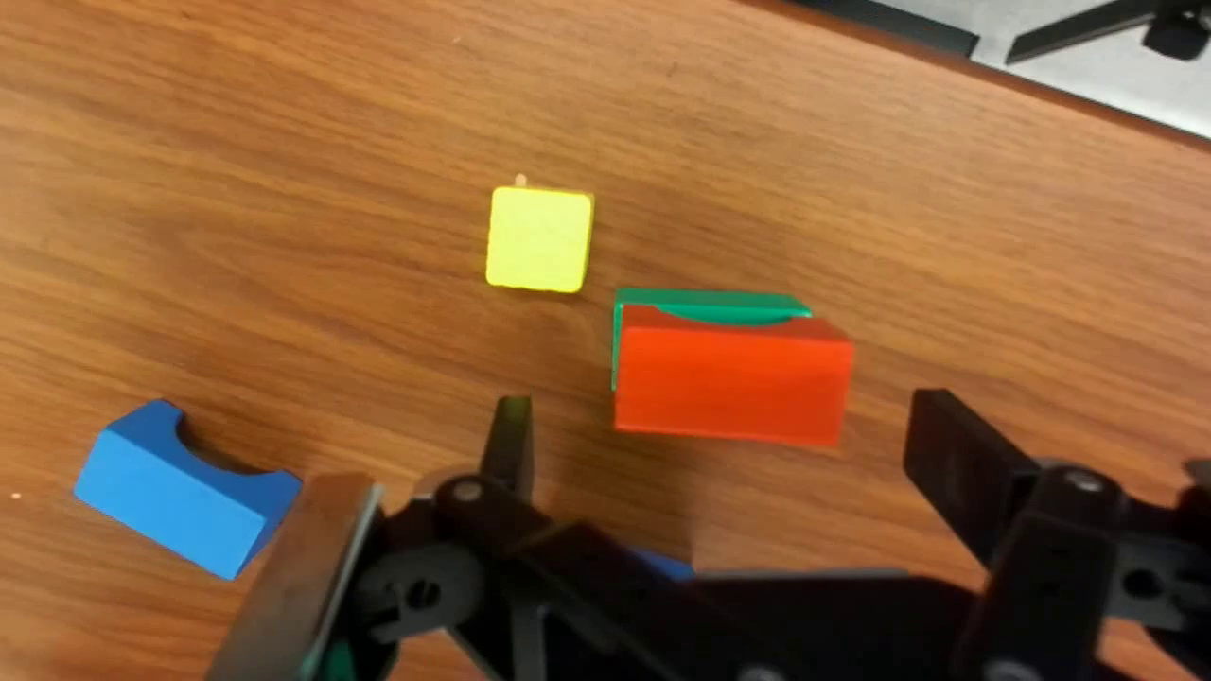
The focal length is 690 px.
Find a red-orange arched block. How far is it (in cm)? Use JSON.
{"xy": [716, 379], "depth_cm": 17.8}
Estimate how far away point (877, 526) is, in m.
0.255
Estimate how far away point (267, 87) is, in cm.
22.7
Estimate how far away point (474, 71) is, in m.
0.225
